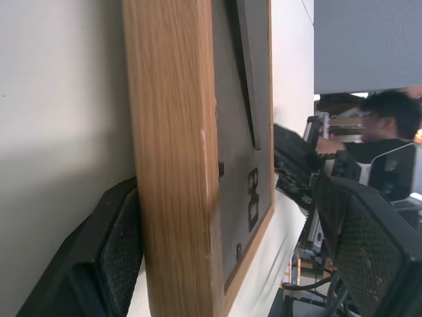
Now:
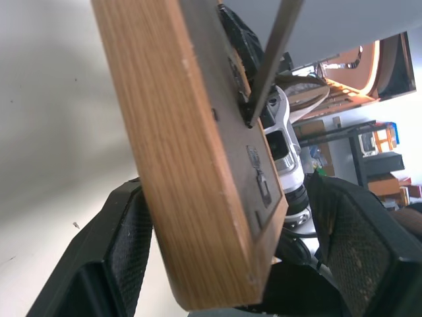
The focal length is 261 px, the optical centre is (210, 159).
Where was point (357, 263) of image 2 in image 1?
on the gripper
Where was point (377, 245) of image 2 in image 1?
on the gripper
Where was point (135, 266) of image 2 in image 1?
on the gripper
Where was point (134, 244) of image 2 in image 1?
on the gripper
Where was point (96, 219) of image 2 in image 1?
on the gripper
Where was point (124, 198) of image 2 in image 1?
on the gripper
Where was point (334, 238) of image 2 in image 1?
on the gripper
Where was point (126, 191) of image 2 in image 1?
on the gripper
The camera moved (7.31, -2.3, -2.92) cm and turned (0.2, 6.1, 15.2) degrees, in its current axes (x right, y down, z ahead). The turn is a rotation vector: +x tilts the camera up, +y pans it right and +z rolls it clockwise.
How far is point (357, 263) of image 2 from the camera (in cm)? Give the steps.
Match in image 1: it moves with the camera, so can't triangulate
Estimated depth ≈ 6.8 cm
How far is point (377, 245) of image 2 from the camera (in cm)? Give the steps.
Match in image 1: it moves with the camera, so can't triangulate
Estimated depth ≈ 6.1 cm
